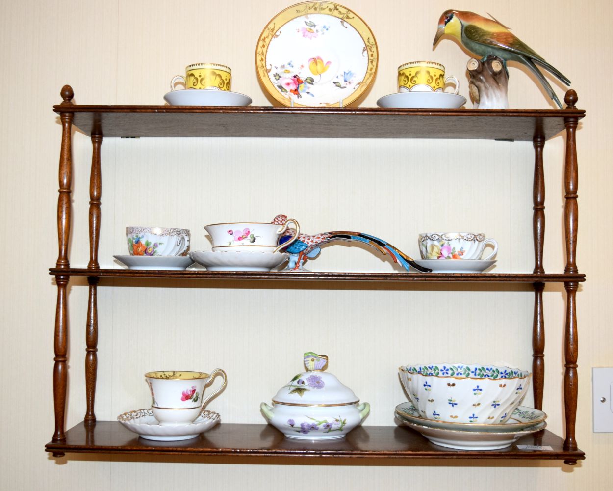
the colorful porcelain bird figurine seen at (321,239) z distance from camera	142 cm.
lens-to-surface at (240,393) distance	151 cm.
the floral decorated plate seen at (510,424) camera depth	135 cm.
